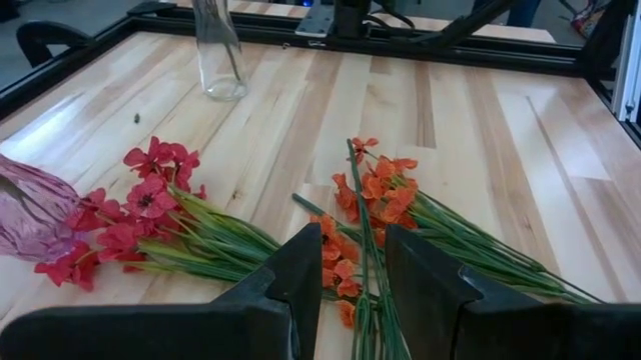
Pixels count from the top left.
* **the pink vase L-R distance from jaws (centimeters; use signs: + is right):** -20.5
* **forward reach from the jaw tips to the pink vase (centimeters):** 10.5
